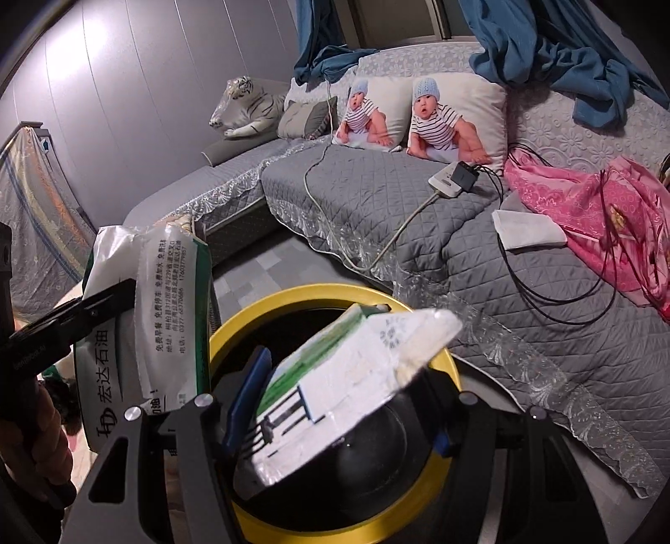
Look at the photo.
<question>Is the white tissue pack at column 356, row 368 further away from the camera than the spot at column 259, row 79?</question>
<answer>No.</answer>
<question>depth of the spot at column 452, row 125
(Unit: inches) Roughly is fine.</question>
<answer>26 inches, roughly.</answer>
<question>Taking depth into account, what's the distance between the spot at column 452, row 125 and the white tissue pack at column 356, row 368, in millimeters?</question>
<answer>Close to 903 millimeters.</answer>
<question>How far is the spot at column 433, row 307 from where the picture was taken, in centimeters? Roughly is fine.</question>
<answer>The spot at column 433, row 307 sits about 57 centimeters away.</answer>
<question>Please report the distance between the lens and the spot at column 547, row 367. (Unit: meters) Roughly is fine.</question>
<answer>Maybe 0.35 meters.</answer>
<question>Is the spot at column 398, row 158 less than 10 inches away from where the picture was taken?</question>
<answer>No.</answer>
